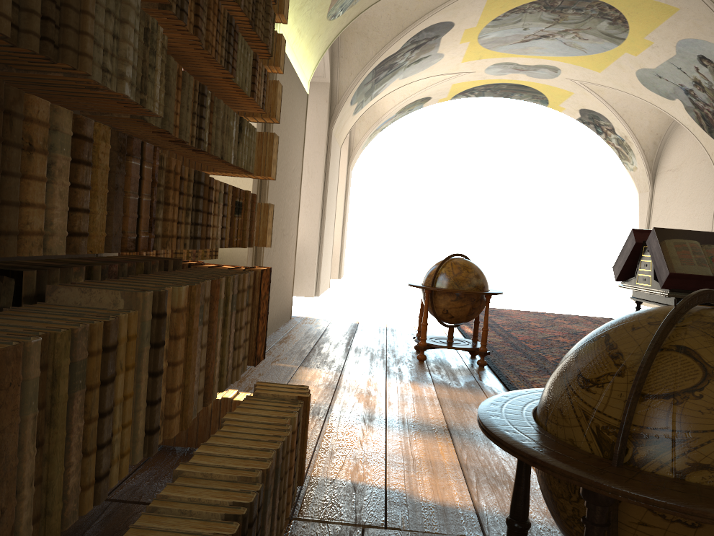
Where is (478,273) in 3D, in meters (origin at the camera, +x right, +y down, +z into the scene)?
(1.59, 0.08, 8.37)

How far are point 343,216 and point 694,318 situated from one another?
22.2 meters

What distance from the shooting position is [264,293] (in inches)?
153

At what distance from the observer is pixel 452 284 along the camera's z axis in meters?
8.22

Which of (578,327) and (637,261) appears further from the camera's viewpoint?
(578,327)

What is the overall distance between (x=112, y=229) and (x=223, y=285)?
4.29ft

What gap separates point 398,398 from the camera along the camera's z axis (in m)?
6.23

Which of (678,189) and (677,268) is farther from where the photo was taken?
(678,189)

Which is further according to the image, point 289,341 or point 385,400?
point 289,341

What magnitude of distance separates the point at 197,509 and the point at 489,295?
651 cm

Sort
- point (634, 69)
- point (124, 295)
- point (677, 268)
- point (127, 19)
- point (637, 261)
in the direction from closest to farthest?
point (127, 19), point (124, 295), point (677, 268), point (637, 261), point (634, 69)

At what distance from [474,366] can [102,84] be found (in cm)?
726

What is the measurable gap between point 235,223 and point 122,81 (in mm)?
1504

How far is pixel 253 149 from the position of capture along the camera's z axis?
3.59 meters

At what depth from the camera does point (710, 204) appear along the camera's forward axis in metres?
19.2

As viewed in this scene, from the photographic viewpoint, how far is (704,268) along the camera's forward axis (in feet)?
24.7

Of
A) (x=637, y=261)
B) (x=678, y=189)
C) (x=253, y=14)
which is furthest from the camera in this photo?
(x=678, y=189)

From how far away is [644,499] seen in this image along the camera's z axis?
1.44 m

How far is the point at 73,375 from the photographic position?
5.29 feet

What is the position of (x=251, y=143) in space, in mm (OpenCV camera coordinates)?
(-583, -689, 3553)

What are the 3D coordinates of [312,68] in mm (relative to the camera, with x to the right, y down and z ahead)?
(-775, -3444, 11158)

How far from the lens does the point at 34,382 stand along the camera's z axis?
1426 millimetres

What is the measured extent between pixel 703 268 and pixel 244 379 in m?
5.43
